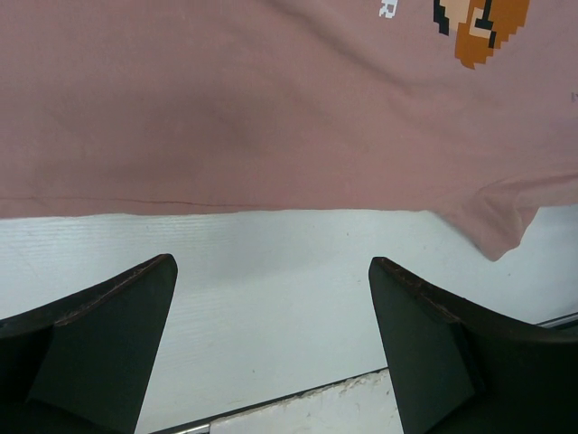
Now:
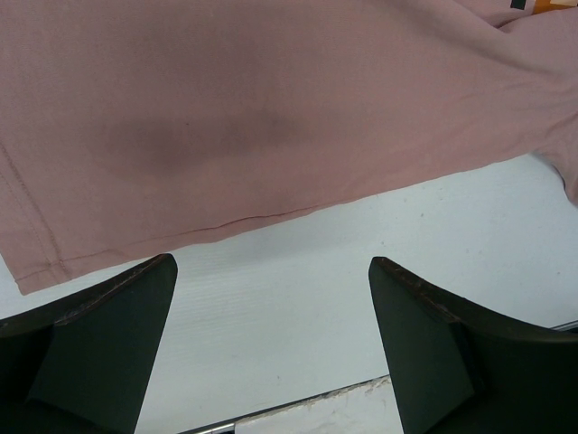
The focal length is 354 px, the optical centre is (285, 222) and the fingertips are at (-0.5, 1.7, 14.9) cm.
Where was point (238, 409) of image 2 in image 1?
[213, 406]
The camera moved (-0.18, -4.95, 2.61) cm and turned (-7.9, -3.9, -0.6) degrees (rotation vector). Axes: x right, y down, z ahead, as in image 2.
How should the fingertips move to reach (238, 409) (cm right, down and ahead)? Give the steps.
Match in image 1: (213, 406)
Lens distortion: small
Corrected for the turn = (213, 406) rotated by (7.9, 3.9, 0.6) degrees = (240, 346)
Shift in y = 346 - 409 = -63 px
Pixels from centre = 346 - 222 = 124 px
Depth = (focal length · move down - pixels from centre · move ahead) / shift = (354 · (-4.95) - 124 · 2.61) / (-63) = (-1752.3 - 323.64) / (-63) = -2075.94 / (-63) = 33.0 cm
Right of the camera = (x - centre x) · depth / focal length = (238 - 285) · 33.0 / 354 = -4.4 cm
Down from the camera = (y - centre y) · depth / focal length = (409 - 222) · 33.0 / 354 = 17.4 cm
Offset = (right, down, depth) - fingertips = (-4.4, 17.4, 33.0) - (-0.5, 1.7, 14.9) = (-3.9, 15.7, 18.1) cm
Is that point where the fingertips would close? no
